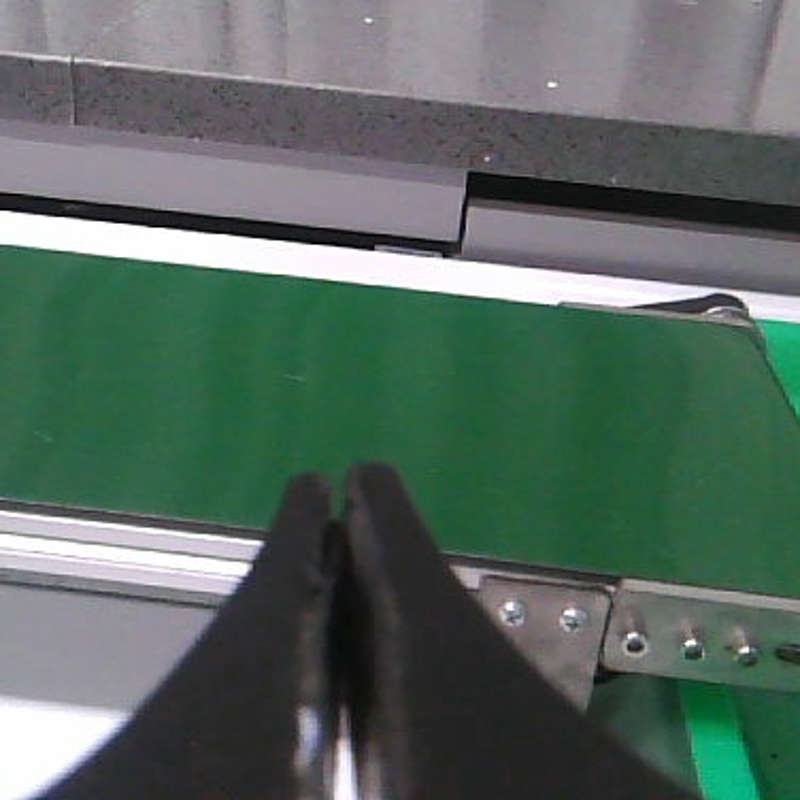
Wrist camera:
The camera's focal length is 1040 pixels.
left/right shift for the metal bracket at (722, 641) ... Right: 9.9 cm
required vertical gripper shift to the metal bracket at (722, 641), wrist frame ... Down: 11.8 cm
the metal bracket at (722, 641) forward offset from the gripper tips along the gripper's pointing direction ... 12.4 cm
